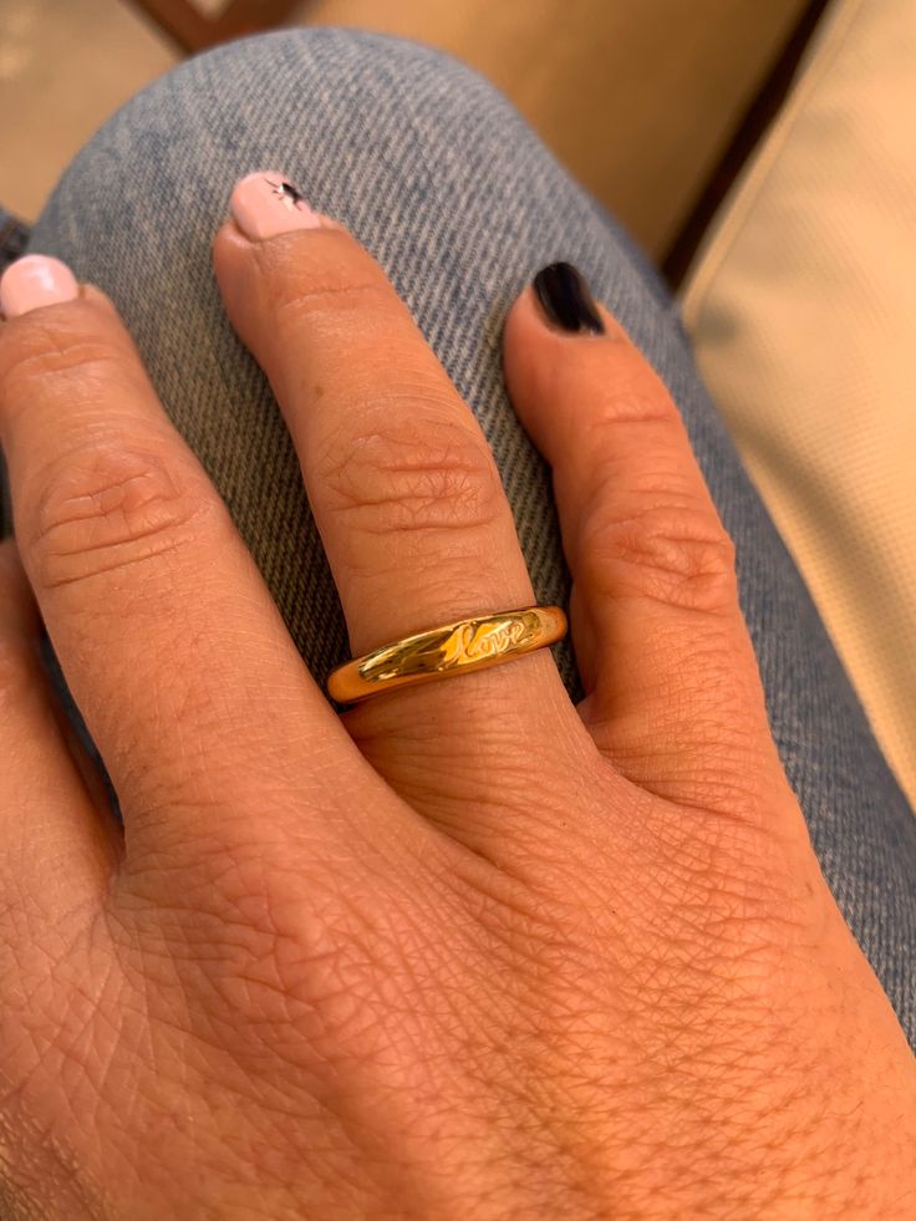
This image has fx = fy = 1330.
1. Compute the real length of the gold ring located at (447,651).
~0.8 inches.
